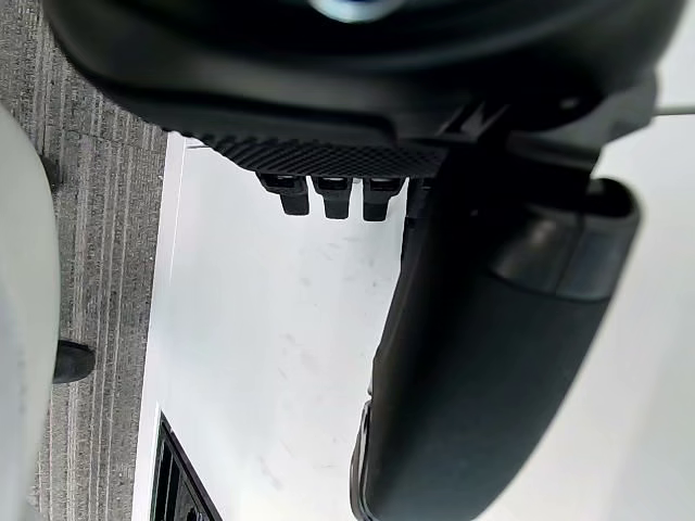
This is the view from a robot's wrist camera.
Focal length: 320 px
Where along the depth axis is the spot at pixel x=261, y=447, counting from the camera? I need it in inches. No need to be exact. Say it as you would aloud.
Twelve inches

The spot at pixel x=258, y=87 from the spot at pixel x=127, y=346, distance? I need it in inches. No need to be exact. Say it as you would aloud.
Twenty-nine inches

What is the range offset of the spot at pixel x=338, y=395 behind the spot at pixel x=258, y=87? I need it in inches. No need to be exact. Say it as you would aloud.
Seven inches

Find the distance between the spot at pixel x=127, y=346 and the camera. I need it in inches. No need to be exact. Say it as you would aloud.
Twenty-five inches

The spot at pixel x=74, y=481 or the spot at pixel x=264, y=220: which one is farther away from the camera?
The spot at pixel x=74, y=481

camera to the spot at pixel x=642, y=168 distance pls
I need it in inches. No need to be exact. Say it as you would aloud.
Four inches

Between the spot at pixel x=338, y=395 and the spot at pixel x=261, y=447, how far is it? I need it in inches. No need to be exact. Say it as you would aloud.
Five inches

